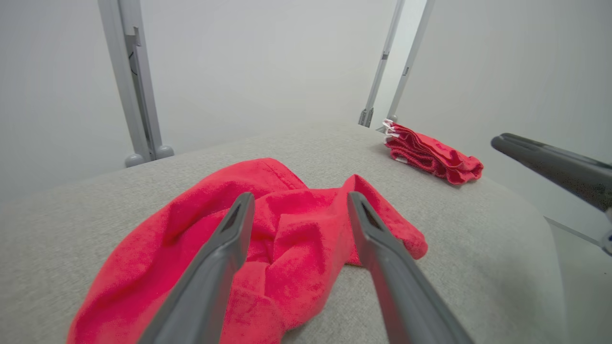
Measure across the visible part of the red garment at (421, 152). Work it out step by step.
Real size ~ 17.6 cm
Opposite edges: (386, 137), (480, 177)
Size in pixels = sqrt((480 - 386)**2 + (177 - 137)**2) = 102 px
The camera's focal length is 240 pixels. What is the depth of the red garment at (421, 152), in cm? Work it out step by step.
Distance from the camera = focal length * real size / size in pixels = 240 * 17.6 / 102 = 41.4 cm
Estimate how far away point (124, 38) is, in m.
0.436
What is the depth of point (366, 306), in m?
0.179
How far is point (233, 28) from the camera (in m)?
0.570
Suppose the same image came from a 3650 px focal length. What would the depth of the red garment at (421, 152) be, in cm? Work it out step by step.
Distance from the camera = focal length * real size / size in pixels = 3650 * 17.6 / 102 = 629.8 cm
